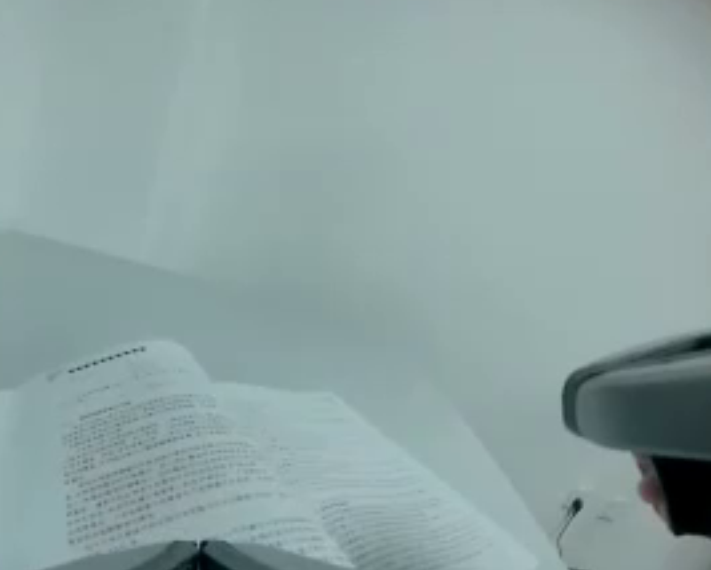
Say the depth of the spot at (x=14, y=448). Measure in cm. 16.2 cm.
Let me know how far beyond the spot at (x=121, y=283) the spot at (x=233, y=107) sits along the viewing direction. Measure in cm. 28.4 cm.
Give me the range from the camera to the spot at (x=520, y=291). Measure in cm. 104.5 cm.
Which is further into the scene, the spot at (x=67, y=41) or the spot at (x=525, y=67)? The spot at (x=525, y=67).
Camera-to-spot at (x=286, y=179) range in cm? 92.6 cm.
Checking: how far is the spot at (x=121, y=283) from the spot at (x=14, y=448) in cm? 49.9 cm.
